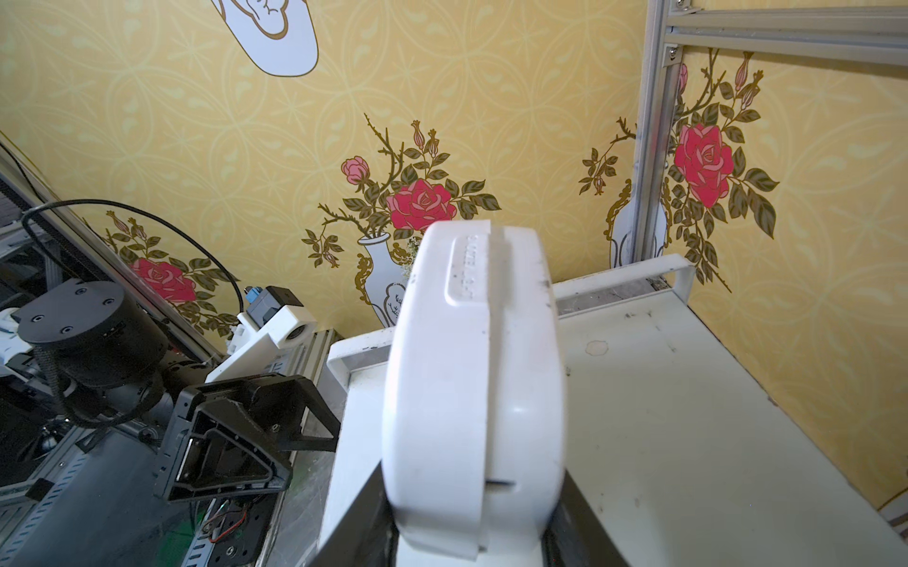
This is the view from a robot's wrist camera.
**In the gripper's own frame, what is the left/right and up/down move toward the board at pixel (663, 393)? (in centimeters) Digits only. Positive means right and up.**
9.2, -2.1

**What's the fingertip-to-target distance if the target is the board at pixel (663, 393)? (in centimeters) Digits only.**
10.7

